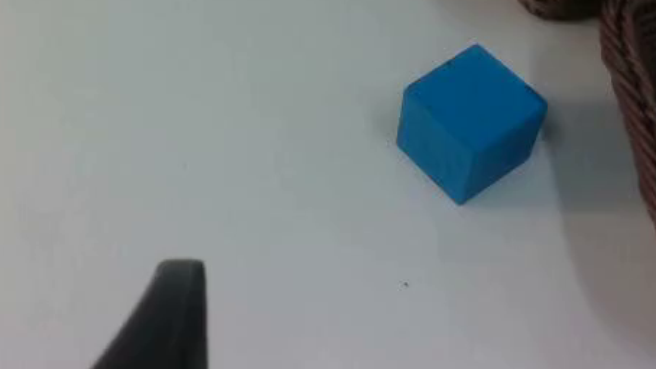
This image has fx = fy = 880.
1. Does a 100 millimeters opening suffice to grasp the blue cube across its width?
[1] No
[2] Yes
2
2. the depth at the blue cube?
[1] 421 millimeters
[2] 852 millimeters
1
